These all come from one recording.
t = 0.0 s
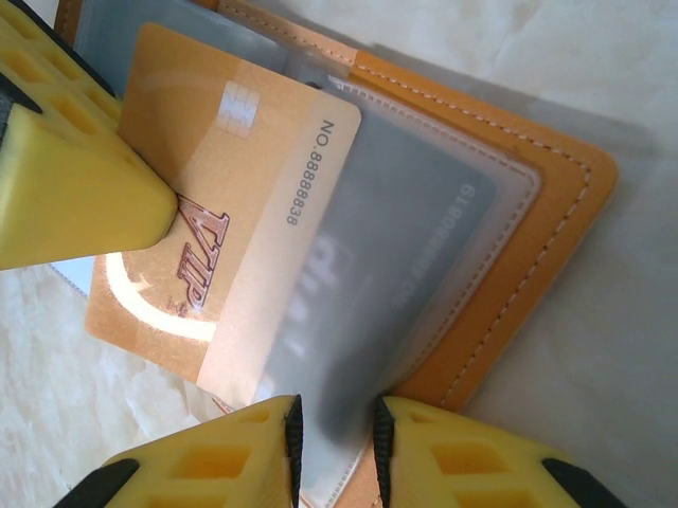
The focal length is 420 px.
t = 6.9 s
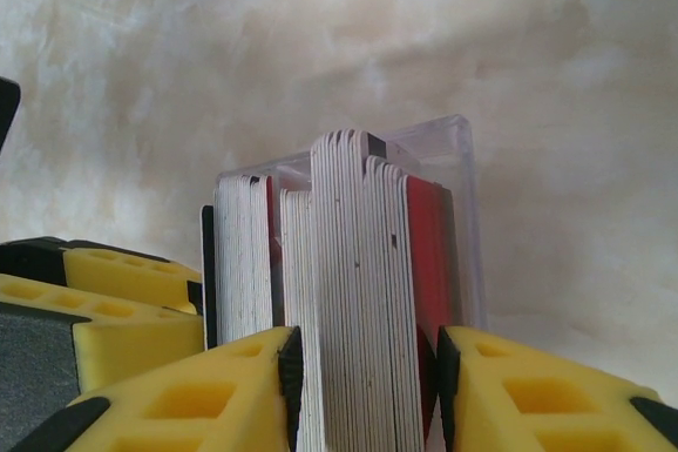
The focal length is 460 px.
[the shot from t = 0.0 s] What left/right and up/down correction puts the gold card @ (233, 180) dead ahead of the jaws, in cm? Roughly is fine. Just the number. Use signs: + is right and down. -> (-3, -5)
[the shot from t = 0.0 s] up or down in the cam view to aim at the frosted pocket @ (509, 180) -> up
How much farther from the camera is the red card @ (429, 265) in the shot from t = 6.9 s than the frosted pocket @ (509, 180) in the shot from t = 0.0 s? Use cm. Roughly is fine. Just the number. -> 3
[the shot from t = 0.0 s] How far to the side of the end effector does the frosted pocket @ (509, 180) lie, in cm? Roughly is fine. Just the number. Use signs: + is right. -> 3
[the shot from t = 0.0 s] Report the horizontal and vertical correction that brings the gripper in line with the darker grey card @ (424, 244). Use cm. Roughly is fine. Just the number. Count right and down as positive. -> (2, -4)
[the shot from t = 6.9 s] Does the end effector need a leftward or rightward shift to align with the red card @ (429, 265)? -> right
